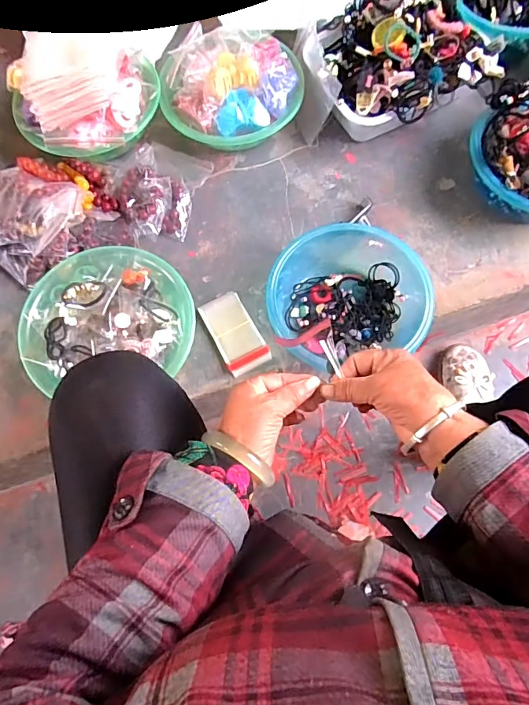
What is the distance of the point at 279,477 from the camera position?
780mm

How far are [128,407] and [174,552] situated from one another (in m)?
0.136

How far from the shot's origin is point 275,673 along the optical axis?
19.7 centimetres

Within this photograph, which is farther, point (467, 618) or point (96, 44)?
point (96, 44)

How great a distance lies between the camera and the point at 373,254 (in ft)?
2.279

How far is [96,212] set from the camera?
2.270 feet

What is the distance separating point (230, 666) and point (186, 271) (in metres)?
0.581

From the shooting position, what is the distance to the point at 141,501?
13.34 inches

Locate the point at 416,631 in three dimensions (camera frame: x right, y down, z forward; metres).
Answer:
(0.071, 0.130, 0.205)

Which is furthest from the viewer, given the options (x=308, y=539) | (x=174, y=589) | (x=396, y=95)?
(x=396, y=95)

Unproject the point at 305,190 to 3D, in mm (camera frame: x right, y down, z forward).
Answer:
(70, -277, 752)

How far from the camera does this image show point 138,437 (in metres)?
0.396

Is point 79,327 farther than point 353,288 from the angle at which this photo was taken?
No

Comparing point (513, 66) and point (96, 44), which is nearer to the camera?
point (96, 44)

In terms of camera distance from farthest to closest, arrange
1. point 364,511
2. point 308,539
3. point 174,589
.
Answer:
point 364,511 > point 308,539 > point 174,589

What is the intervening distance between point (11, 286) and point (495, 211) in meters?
0.787

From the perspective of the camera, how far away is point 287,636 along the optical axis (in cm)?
21.8

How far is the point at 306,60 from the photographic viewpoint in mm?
740

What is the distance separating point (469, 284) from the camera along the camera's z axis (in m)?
0.693

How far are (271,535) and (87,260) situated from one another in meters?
0.505

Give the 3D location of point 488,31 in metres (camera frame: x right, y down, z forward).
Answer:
(0.385, -0.553, 0.754)

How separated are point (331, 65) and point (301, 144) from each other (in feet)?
0.408

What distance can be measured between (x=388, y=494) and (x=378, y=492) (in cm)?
1.8
